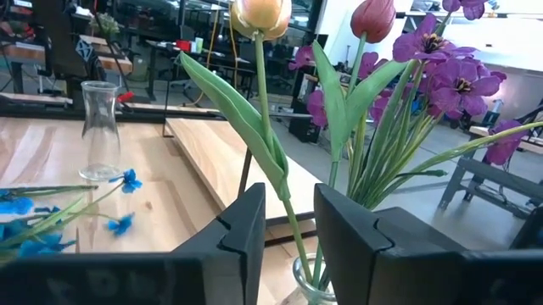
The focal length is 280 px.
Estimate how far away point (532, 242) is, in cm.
183.0
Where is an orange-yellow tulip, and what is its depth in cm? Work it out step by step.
Position in the image: (257, 15)
Edge pixels: (231, 19), (288, 19)
Size in the image = 288 - 231 = 57 px
Real size: about 3.5 cm
Depth = focal length * real size / size in the image = 280 * 3.5 / 57 = 17.2 cm
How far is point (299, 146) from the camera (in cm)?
340.3
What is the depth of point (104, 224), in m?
0.335
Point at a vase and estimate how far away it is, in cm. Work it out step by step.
Position in the image: (100, 134)
Edge pixels: (100, 81), (100, 180)
Size in the image = 180 - 81 = 99 px
Real size: about 15.2 cm
Depth = focal length * real size / size in the image = 280 * 15.2 / 99 = 43.0 cm
